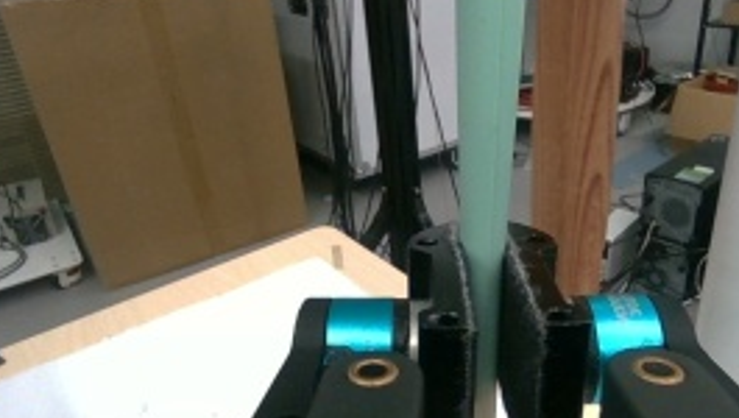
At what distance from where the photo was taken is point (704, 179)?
1.497m

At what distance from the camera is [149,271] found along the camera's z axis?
2066mm

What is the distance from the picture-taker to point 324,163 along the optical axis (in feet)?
8.473

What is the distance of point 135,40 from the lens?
72.25 inches

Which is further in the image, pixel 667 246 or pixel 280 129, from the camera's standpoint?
pixel 280 129

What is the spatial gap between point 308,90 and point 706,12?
1.918 m

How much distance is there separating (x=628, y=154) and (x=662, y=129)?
35.3cm

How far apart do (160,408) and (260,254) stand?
0.300m

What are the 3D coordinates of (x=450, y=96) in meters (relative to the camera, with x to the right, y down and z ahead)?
(0.336, -0.459, 2.503)

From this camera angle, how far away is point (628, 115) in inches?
114.96

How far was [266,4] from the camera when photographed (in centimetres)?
197.7

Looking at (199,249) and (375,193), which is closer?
(199,249)

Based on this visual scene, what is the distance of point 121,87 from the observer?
1.860 m

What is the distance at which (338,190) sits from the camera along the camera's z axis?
156.5 cm

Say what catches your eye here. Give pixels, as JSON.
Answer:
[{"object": "green handle", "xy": [489, 129]}, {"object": "wooden handle", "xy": [578, 87]}]

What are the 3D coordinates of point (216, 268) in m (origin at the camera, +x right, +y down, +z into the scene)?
(-0.200, 0.080, 0.815)

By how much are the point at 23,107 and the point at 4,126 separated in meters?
0.102
